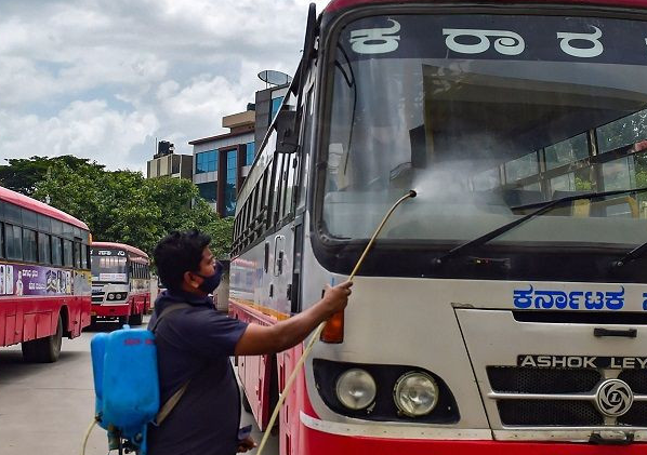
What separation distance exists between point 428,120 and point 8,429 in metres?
6.40

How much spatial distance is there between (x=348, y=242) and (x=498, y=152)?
2.64 ft

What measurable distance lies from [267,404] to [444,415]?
232 centimetres

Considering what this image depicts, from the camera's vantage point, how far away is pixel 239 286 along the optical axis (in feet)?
33.8

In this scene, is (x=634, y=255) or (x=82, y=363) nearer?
(x=634, y=255)

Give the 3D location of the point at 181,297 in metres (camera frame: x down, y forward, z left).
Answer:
(0.26, 3.55, 0.52)

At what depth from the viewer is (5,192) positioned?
44.7 ft

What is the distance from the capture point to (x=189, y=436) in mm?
3402

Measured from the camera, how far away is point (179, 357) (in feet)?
11.2

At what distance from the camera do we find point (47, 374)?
15.0 meters

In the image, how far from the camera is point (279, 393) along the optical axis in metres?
5.77

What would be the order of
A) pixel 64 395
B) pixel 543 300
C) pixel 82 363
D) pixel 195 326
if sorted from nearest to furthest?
1. pixel 195 326
2. pixel 543 300
3. pixel 64 395
4. pixel 82 363

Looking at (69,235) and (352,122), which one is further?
(69,235)

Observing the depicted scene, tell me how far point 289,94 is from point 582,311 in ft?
9.37

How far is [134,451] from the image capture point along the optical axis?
342 centimetres

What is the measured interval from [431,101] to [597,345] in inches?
51.2

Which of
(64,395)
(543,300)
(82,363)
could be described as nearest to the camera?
(543,300)

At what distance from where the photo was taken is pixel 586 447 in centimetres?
417

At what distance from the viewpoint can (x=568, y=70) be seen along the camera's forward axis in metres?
4.65

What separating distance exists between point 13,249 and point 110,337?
1093cm

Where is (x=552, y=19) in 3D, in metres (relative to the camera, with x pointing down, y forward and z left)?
(-0.99, 4.75, -1.08)

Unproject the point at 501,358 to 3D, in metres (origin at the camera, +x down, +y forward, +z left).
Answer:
(0.55, 4.18, -0.74)
